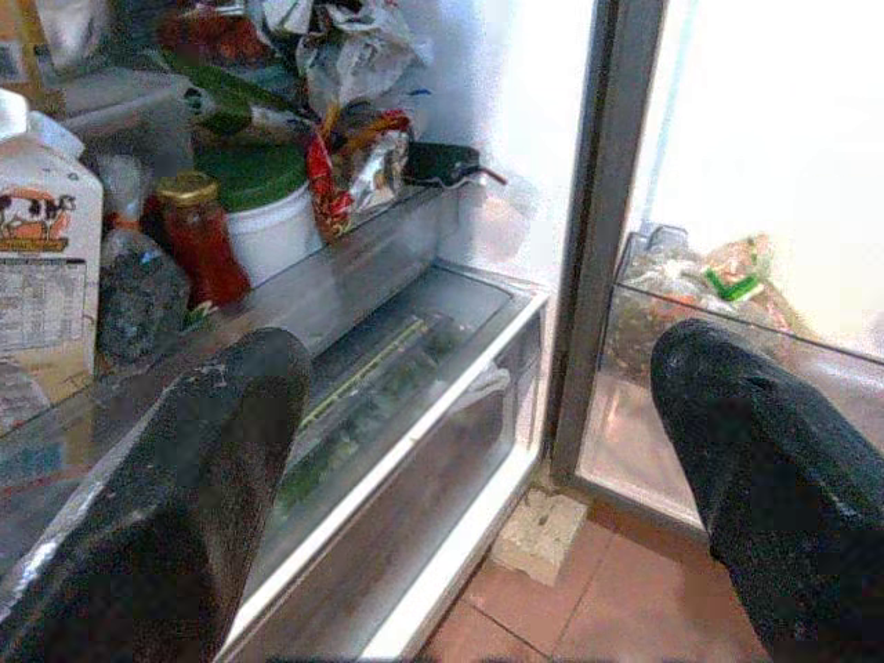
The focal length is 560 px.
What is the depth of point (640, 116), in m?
0.449
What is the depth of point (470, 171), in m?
0.531
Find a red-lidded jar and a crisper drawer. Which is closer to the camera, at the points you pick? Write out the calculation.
Red-lidded jar: at (195, 221), depth ≈ 38.1 cm
Crisper drawer: at (421, 410), depth ≈ 50.4 cm
Comparison: 38.1 < 50.4
Closer: red-lidded jar
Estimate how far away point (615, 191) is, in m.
0.497
